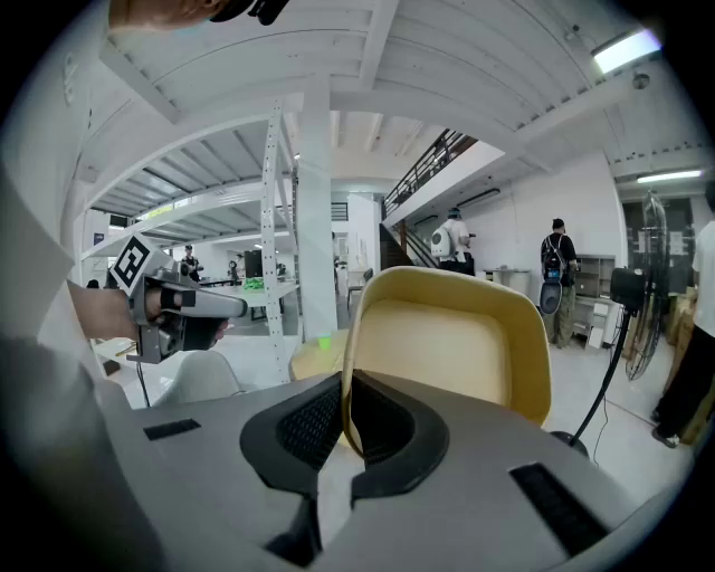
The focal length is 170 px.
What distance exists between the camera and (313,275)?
1101mm

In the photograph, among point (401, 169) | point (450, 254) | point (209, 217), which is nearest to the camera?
point (209, 217)

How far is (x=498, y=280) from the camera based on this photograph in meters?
3.025

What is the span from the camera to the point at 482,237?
11.482 feet

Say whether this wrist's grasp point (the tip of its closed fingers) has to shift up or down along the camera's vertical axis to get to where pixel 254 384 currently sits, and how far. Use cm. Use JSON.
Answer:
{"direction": "down", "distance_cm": 41.2}

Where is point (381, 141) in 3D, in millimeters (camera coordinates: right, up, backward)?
(896, 5527, -5238)

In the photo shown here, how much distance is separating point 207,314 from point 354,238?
474.4cm

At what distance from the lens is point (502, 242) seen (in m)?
2.994

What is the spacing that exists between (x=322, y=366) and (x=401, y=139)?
7.533 metres

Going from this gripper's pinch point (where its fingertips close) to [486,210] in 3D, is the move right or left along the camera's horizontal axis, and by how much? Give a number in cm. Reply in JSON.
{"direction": "right", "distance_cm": 304.1}

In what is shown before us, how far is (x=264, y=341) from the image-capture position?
3.655 feet

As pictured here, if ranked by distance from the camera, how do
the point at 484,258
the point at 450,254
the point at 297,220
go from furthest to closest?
the point at 484,258 > the point at 450,254 > the point at 297,220

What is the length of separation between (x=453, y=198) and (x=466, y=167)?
5.161 feet

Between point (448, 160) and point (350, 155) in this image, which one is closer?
point (448, 160)

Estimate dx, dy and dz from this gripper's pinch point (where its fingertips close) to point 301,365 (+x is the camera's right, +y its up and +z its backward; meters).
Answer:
(-0.242, -0.297, -0.572)

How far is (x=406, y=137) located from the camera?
496.2 centimetres

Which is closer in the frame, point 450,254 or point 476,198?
point 450,254

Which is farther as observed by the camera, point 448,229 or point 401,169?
point 401,169

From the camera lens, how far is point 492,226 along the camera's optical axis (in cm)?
316.8

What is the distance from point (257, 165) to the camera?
36.80 inches

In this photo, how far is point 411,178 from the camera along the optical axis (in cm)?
450.0

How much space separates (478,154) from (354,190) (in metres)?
5.394

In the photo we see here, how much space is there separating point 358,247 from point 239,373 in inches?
158.63

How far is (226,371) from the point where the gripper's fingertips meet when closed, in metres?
0.779

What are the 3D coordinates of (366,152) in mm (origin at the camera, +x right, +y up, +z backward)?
(363, 5400, -5762)

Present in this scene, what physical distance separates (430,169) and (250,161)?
4412 mm

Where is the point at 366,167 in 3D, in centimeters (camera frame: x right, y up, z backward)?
(35.7, 473.5, -588.3)
